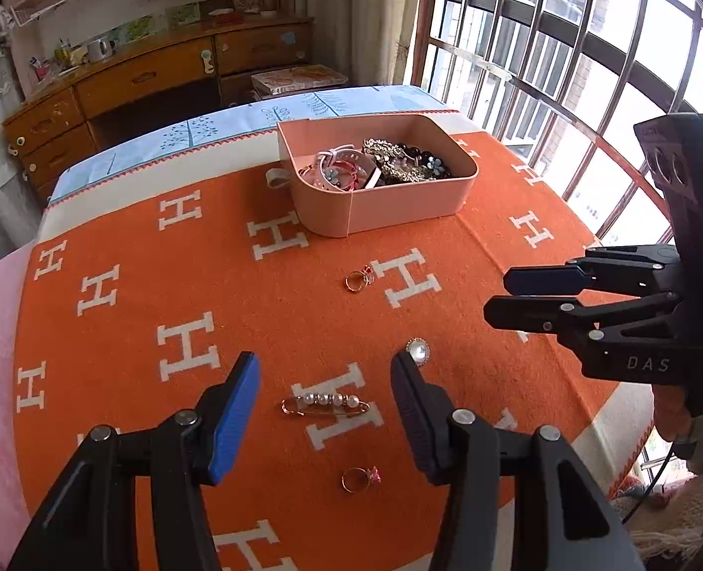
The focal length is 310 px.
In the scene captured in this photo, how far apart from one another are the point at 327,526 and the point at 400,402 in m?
0.110

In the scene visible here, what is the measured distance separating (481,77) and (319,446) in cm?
86.4

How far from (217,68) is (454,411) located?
3.654ft

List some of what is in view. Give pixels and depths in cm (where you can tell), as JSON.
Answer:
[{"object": "pearl pin", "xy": [325, 403], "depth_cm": 17.7}, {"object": "red stone", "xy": [358, 278], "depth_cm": 23.6}, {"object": "round pearl brooch", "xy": [417, 346]}, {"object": "wooden desk", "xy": [145, 81], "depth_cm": 65.4}, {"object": "pink stone", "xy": [360, 478], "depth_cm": 15.7}, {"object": "pink box", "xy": [400, 206], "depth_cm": 25.1}]

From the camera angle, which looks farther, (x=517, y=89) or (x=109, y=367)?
(x=517, y=89)

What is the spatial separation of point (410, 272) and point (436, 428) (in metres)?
0.176

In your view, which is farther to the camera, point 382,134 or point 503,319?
point 382,134

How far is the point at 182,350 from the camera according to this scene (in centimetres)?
18.8

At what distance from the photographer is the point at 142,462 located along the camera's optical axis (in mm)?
57

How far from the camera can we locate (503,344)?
21.4cm

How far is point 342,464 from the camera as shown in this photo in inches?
6.34

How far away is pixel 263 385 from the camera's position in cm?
18.3

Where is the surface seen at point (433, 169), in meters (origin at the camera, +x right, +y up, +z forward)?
(0.087, 0.120, 0.297)

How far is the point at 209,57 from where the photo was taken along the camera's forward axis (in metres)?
0.707

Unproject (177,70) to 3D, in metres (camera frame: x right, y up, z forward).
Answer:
(-0.547, 0.698, 0.685)

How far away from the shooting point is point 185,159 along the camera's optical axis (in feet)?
1.009

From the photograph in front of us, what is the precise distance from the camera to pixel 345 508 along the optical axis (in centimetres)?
14.6
